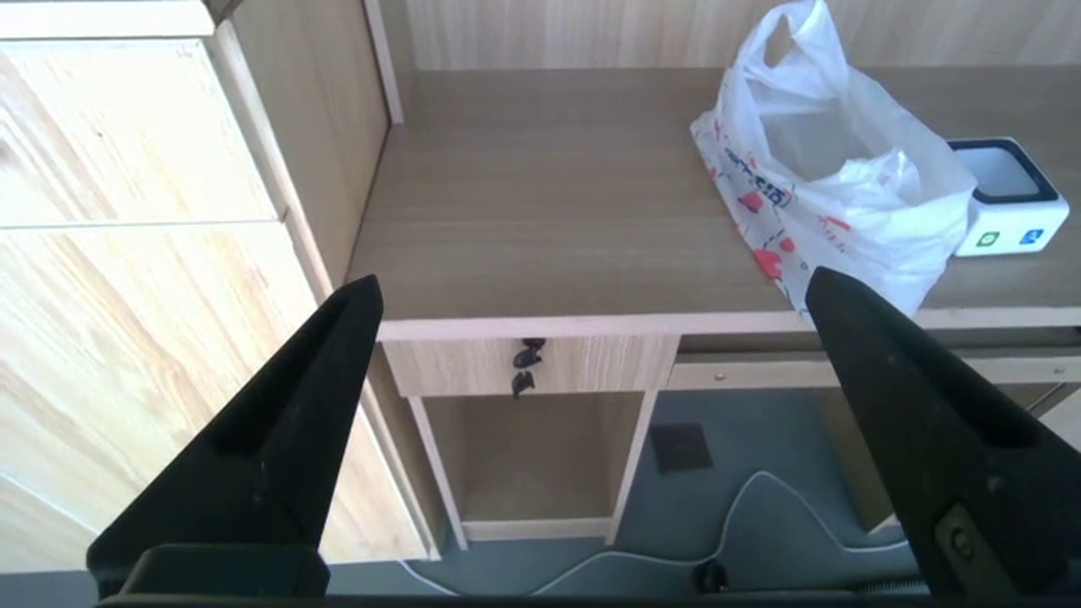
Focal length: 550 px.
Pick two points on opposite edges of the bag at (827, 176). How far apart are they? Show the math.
Actual size ≈ 28.9 cm
Edge pixels: (733, 67), (927, 291)
Size in the image = √((927 − 733)² + (291 − 67)²) = 296 px
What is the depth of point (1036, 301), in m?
0.52
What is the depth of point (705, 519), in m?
1.07
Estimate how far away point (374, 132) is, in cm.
63.2
